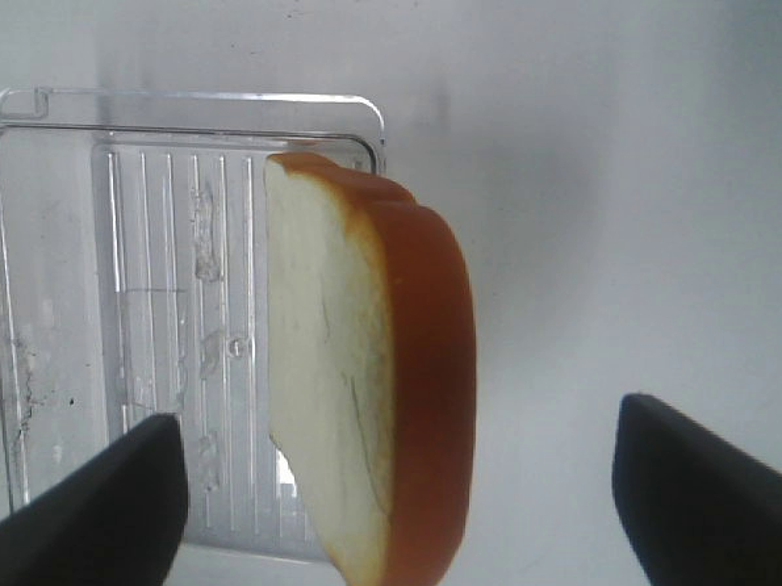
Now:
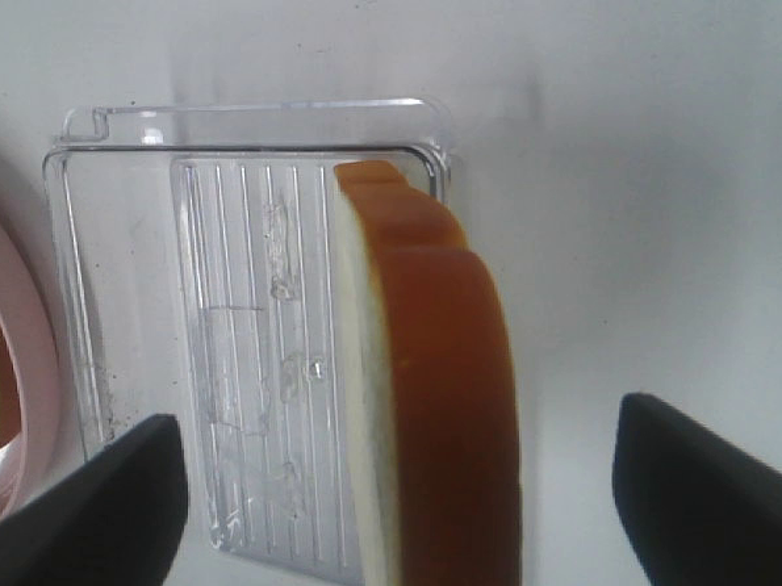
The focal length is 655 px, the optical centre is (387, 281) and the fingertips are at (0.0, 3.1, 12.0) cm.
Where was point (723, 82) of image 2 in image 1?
[590, 102]
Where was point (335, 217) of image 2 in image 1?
[271, 199]
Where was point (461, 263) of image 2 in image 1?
[427, 211]
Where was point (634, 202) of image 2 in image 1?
[520, 197]
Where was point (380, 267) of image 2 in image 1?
[368, 215]
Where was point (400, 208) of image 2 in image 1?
[360, 179]
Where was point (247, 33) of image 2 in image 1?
[181, 31]
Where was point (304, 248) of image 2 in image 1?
[229, 233]
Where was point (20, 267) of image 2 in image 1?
out of view
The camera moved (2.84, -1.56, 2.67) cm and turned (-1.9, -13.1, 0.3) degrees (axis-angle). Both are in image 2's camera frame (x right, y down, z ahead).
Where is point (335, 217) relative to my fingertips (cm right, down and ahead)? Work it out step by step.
Same point in image 1: (271, 199)
Lens distortion: small
With the camera's turn undone = (271, 199) rotated by (1.9, 13.1, -0.3) degrees = (421, 178)
Parallax in x = 421 − 335 = 86 px
Pixels from centre = 421 − 387 = 34 px
Depth = (focal length × move right − pixels from centre × move ahead) ÷ parallax = (655 × 2.84 − 34 × 2.67) ÷ 86 = (1860.2 − 90.78) ÷ 86 = 1769.42 ÷ 86 = 20.6 cm
Right of the camera = (x − centre x) × depth ÷ focal length = (335 − 387) × 20.6 ÷ 655 = -1.6 cm
Down from the camera = (y − centre y) × depth ÷ focal length = (217 − 281) × 20.6 ÷ 655 = -2.0 cm
From the fingertips = (right, down, depth) − fingertips = (-1.6, -2.0, 20.6) − (0.0, 3.1, 12.0) = (-1.6, -5.1, 8.6) cm
Between the fingers? no
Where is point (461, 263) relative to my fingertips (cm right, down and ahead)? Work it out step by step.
Same point in image 1: (427, 211)
Lens distortion: small
With the camera's turn undone = (427, 211) rotated by (1.9, 13.1, -0.3) degrees = (582, 185)
Parallax in x = 582 − 461 = 121 px
Pixels from centre = 582 − 387 = 195 px
Depth = (focal length × move right − pixels from centre × move ahead) ÷ parallax = (655 × 2.84 − 195 × 2.67) ÷ 121 = (1860.2 − 520.65) ÷ 121 = 1339.55 ÷ 121 = 11.1 cm
Right of the camera = (x − centre x) × depth ÷ focal length = (461 − 387) × 11.1 ÷ 655 = 1.3 cm
Down from the camera = (y − centre y) × depth ÷ focal length = (263 − 281) × 11.1 ÷ 655 = -0.3 cm
From the fingertips = (right, down, depth) − fingertips = (1.3, -0.3, 11.1) − (0.0, 3.1, 12.0) = (1.3, -3.4, -0.9) cm
Between the fingers? no
